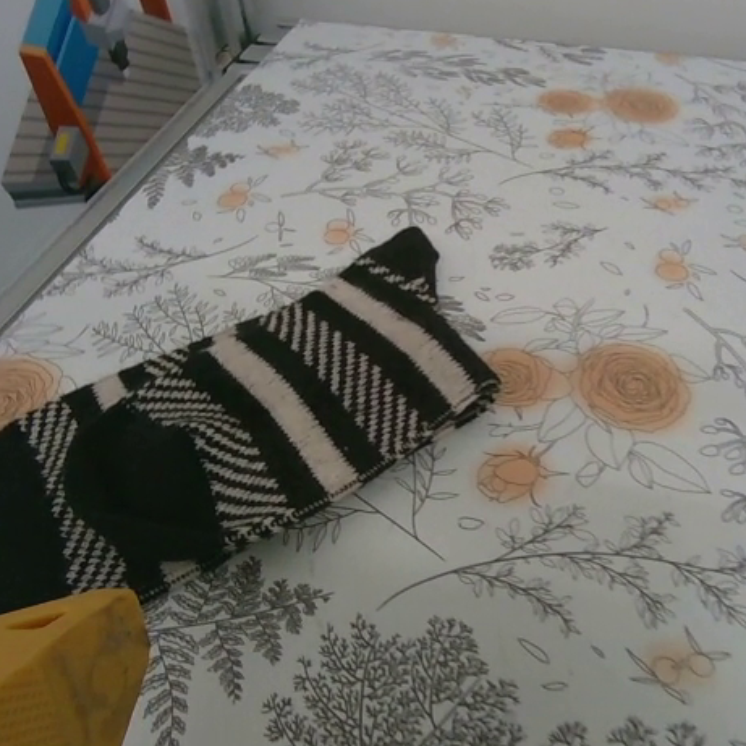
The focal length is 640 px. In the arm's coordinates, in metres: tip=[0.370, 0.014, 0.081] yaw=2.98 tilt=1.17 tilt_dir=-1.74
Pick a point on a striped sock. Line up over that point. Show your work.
Striped sock: pixel (238, 429)
Where the gripper would land: (451, 740)
Error right in the image ≈ -0.065 m
Error up in the image ≈ 0.084 m
Image right, in the arm's axes = (cos(yaw), sin(yaw)) = (cos(2.98), sin(2.98)) = (-0.987, 0.161)
Image up, in the arm's axes = (-sin(yaw), cos(yaw)) = (-0.161, -0.987)
Move = error right × image right + error up × image up = -0.065 × (-0.987, 0.161) + 0.084 × (-0.161, -0.987) = (0.051, -0.093) m
Target = tip + move = (0.370, 0.014) + (0.051, -0.093) = (0.421, -0.079) m
Length of the move = √(0.051² + (-0.093)²) = 0.106 m
Lined up already (within 0.02 m)? 0.106 ≥ 0.02, so no
